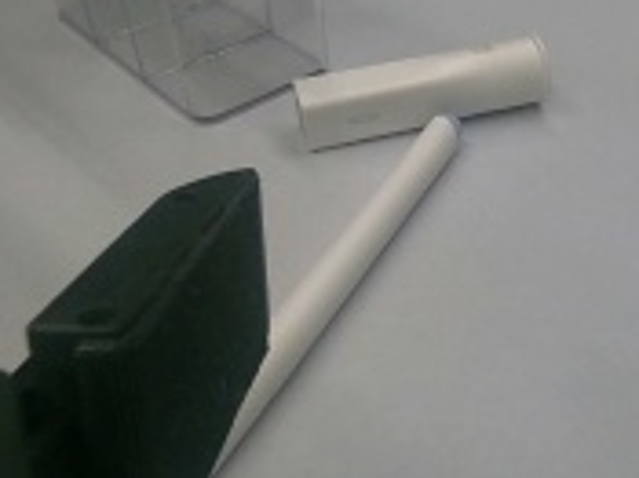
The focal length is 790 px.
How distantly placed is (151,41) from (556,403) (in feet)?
0.608

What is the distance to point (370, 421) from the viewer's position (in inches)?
7.52

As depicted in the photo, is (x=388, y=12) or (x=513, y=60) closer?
(x=513, y=60)

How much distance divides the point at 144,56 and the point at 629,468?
8.52 inches

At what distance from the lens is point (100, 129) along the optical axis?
0.294m

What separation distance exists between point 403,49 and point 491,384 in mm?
172

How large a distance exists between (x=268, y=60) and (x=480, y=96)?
0.261ft

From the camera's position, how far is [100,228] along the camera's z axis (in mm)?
254

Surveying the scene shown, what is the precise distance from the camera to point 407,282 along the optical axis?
22.3cm

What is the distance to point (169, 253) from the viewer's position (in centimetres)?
7.3

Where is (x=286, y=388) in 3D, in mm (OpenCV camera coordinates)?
(-7, 36, 201)

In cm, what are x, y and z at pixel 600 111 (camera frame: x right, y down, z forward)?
(10.4, -4.7, 27.9)

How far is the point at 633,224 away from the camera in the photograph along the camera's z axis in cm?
23.2

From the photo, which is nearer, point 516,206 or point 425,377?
point 425,377

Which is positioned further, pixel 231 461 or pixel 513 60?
pixel 513 60

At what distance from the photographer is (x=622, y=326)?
20.3 centimetres

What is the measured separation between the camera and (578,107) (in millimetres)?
282

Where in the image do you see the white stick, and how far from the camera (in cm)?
[352,253], 22.1 cm
